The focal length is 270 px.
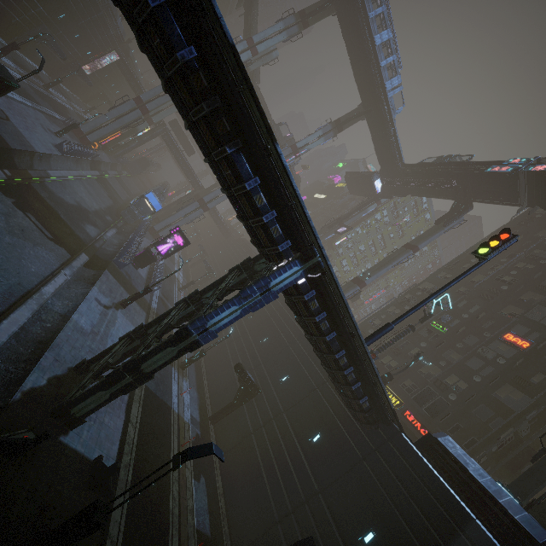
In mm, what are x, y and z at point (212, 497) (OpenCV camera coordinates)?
(-3767, 13883, 16859)

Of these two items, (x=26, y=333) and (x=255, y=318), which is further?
(x=255, y=318)

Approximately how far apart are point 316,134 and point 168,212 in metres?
30.9

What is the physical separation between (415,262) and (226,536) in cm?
7863

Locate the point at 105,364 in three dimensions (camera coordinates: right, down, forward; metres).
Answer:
(-7.11, 3.89, 11.58)

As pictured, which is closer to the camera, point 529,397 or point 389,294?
point 529,397

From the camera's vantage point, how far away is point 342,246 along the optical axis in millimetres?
66688

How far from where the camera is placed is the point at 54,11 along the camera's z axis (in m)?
32.4

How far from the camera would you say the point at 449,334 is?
31125 mm

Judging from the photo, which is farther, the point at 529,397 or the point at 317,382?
the point at 529,397

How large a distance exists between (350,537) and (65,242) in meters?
26.1

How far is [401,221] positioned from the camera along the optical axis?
237ft

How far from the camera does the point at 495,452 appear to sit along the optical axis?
79.1 feet

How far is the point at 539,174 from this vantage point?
28.9 m

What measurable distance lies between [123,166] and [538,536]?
2956 inches

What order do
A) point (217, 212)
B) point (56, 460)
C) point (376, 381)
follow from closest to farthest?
point (56, 460)
point (376, 381)
point (217, 212)

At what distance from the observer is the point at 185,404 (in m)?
20.8

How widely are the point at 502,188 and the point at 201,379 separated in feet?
135

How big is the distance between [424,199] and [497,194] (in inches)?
1611

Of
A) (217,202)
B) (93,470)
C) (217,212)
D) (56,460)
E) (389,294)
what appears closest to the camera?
(56,460)

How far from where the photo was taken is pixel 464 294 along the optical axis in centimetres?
3638

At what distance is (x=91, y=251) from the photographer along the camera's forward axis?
22203 millimetres

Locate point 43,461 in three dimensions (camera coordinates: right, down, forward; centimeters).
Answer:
(-767, 628, 911)
